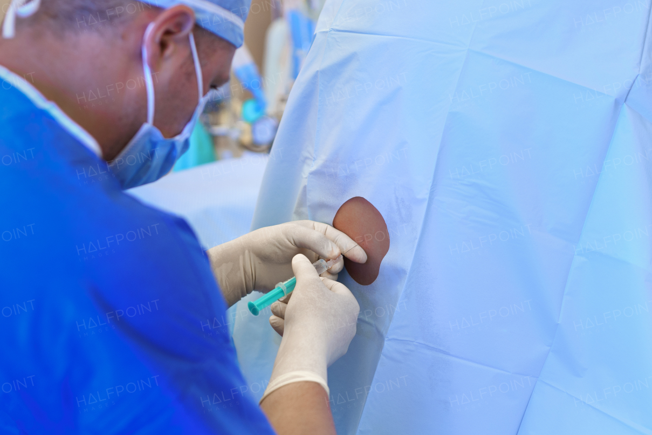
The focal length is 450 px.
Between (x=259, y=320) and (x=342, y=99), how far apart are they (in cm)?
58

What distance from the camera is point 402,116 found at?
0.80 metres

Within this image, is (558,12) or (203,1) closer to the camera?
(203,1)

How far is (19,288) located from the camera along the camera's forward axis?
46 cm

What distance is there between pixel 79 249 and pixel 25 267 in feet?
0.18

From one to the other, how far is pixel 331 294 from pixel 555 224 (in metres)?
0.39

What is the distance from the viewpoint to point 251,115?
263cm

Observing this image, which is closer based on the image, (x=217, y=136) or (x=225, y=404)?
(x=225, y=404)

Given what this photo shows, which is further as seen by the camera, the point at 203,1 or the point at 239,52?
the point at 239,52

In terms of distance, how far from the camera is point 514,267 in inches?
29.8

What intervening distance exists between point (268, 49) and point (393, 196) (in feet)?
7.96

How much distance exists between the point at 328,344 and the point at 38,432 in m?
0.42

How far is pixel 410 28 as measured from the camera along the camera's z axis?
2.58 feet

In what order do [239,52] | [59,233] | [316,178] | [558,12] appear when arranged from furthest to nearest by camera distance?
[239,52]
[316,178]
[558,12]
[59,233]

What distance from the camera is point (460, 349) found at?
0.78 meters

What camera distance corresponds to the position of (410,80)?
787 mm

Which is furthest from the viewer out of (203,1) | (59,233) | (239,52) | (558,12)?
(239,52)

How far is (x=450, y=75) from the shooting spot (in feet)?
2.48

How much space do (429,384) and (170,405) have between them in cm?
48

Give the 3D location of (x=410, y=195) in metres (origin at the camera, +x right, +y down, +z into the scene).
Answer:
(0.15, -0.04, 0.79)

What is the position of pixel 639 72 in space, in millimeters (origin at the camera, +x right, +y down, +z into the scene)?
(471, -217, 683)

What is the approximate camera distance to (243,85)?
2.65 m

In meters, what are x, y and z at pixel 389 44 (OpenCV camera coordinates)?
(0.11, -0.31, 0.81)
